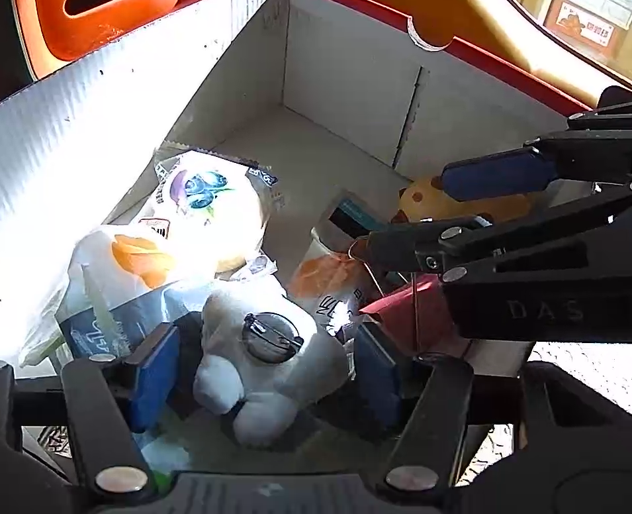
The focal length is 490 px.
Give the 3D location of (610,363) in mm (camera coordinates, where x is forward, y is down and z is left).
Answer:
(263, 69, -182)

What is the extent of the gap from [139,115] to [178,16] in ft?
0.187

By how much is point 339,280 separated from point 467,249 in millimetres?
112

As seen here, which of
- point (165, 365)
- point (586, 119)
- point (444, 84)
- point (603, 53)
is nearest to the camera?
point (165, 365)

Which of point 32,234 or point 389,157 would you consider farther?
point 389,157

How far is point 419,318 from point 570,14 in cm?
220.2

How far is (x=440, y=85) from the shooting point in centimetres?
26.2

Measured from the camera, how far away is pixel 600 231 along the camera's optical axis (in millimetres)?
110

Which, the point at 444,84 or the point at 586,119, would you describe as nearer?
the point at 586,119

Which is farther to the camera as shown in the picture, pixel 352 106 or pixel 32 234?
pixel 352 106

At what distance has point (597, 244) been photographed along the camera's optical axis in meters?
0.107

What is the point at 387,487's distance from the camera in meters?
0.064

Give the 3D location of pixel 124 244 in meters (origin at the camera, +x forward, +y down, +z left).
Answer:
(0.160, -0.004, 0.065)

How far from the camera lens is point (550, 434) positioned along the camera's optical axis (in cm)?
7.0

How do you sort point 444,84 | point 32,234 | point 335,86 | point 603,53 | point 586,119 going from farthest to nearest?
1. point 603,53
2. point 335,86
3. point 444,84
4. point 32,234
5. point 586,119

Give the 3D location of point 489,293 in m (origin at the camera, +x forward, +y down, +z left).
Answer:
(0.121, 0.010, -0.044)

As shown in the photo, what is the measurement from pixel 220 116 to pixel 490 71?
16.8 cm

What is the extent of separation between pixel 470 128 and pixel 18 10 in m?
0.288

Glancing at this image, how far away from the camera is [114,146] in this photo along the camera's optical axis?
24.0cm

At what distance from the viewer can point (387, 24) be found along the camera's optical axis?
10.07 inches

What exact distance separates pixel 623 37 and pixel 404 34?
2.061 metres

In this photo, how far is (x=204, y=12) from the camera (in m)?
0.238

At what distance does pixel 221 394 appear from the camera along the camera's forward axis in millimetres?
132
